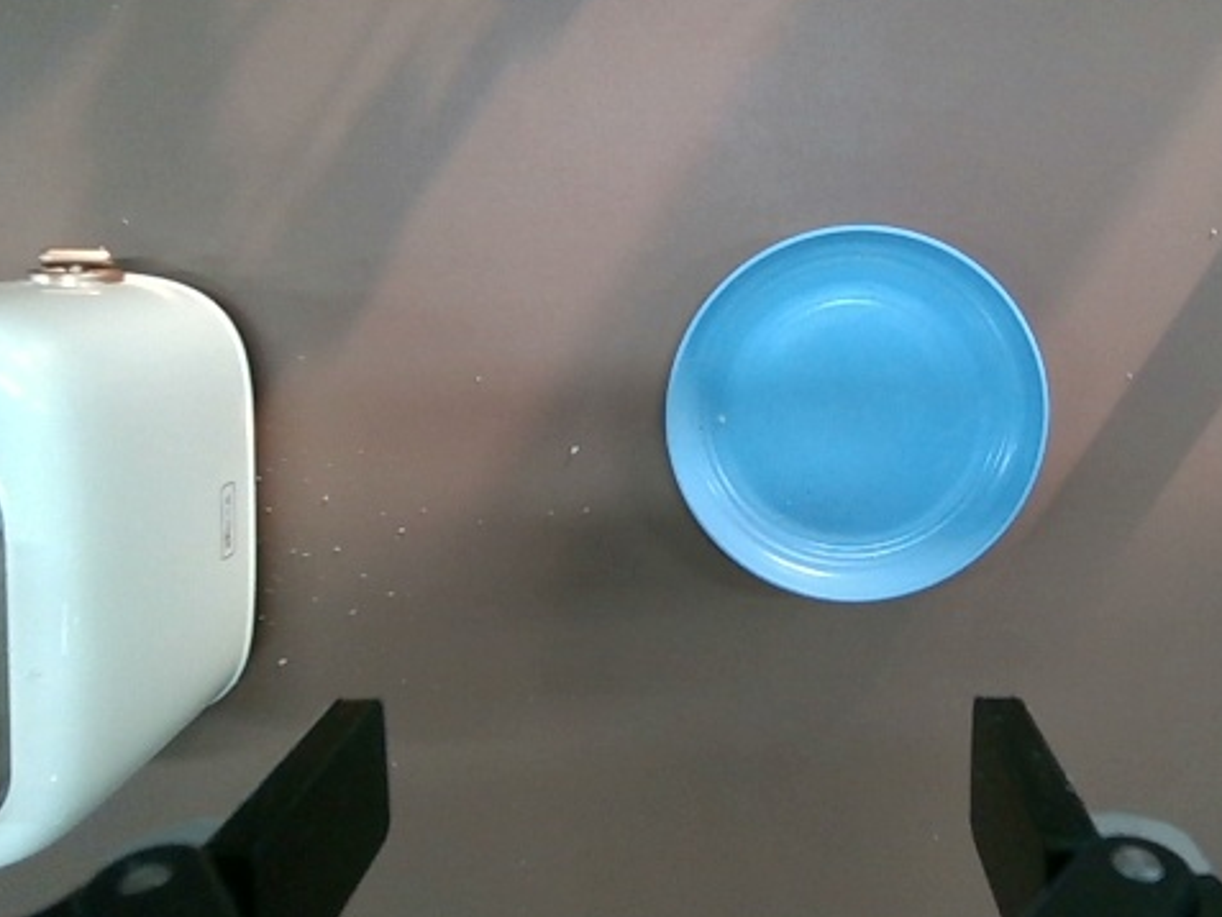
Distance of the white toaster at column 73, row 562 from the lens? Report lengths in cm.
37.1
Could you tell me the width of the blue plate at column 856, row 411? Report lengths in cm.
20.0
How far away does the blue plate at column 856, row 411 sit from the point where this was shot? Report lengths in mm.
535
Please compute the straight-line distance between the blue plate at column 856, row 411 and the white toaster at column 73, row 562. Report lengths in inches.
14.0
